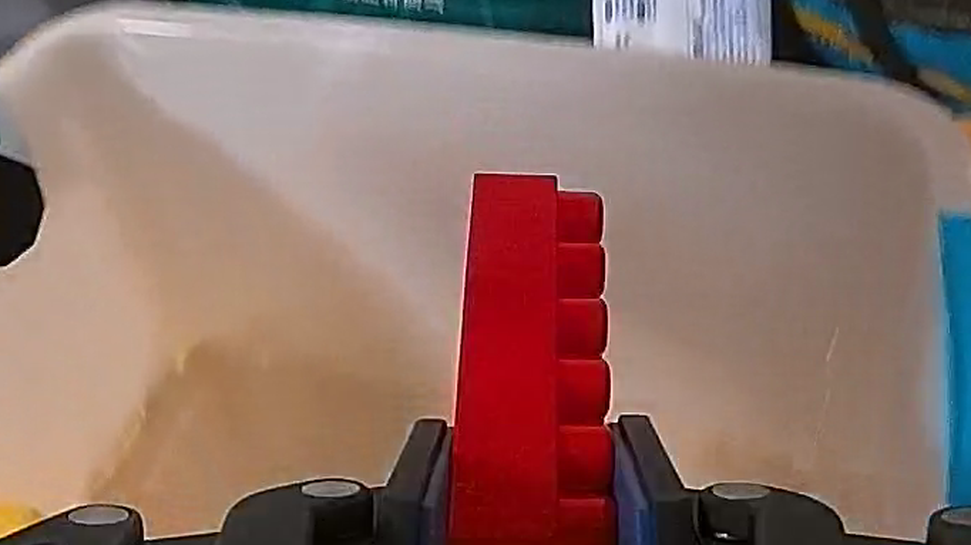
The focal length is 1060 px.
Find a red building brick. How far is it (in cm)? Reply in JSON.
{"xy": [530, 380], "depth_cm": 13.4}
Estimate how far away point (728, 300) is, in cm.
31.0
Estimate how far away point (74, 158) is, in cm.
31.6
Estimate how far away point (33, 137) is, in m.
0.297
